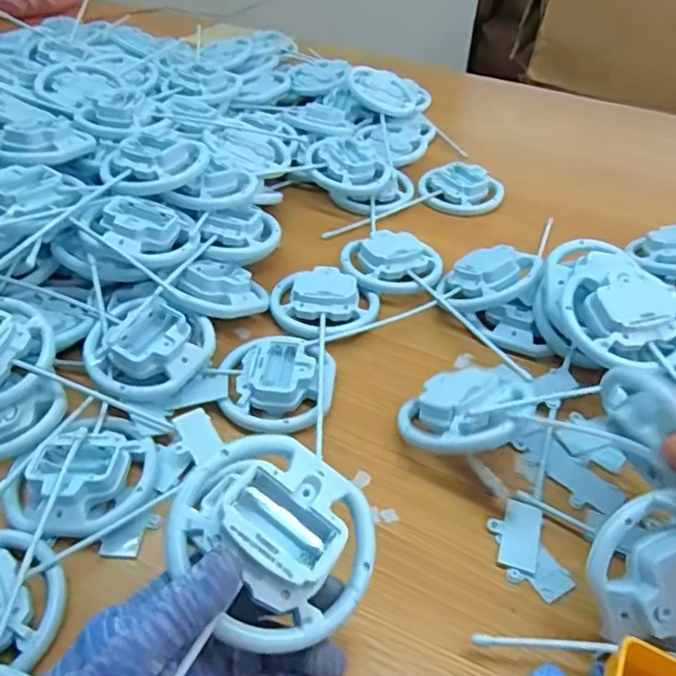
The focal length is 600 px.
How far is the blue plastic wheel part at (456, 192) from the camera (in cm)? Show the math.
Edge pixels: (418, 181), (504, 197)
True span ≈ 10.9 cm
Span in the image = √((504 - 418)² + (197 - 181)²) = 87 px
Depth = focal length · true span / span in the image = 600 · 10.9 / 87 = 75.2 cm
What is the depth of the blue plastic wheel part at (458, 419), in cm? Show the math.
Edge pixels: (396, 427), (526, 424)
True span ≈ 9.8 cm
Span in the image = √((526 - 396)² + (427 - 424)²) = 130 px
Depth = focal length · true span / span in the image = 600 · 9.8 / 130 = 45.2 cm
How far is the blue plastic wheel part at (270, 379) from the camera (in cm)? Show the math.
Edge pixels: (219, 368), (336, 367)
True span ≈ 9.7 cm
Span in the image = √((336 - 219)² + (368 - 367)²) = 117 px
Depth = focal length · true span / span in the image = 600 · 9.7 / 117 = 49.7 cm
